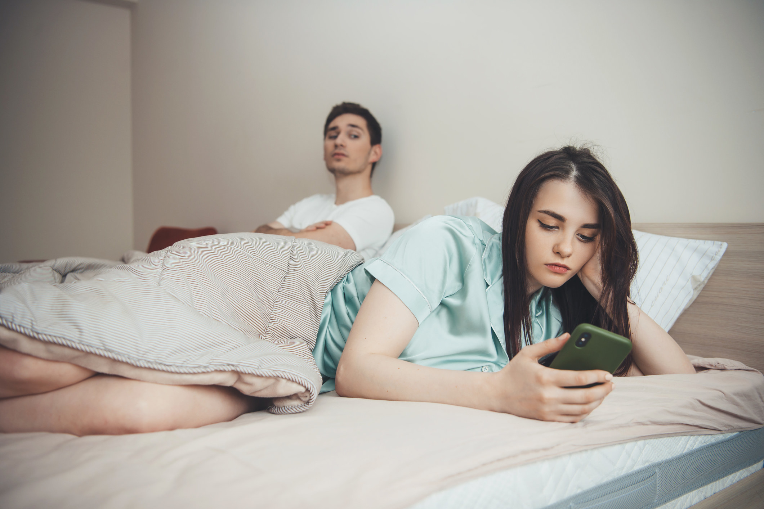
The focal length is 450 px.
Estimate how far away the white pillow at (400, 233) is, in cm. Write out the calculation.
Opposite edges: (376, 256), (429, 214)
Actual size: about 26.6 cm
Size in the image = sqrt((429 - 376)^2 + (256 - 214)^2) = 68 px
Depth = focal length * actual size / size in the image = 450 * 26.6 / 68 = 176.0 cm
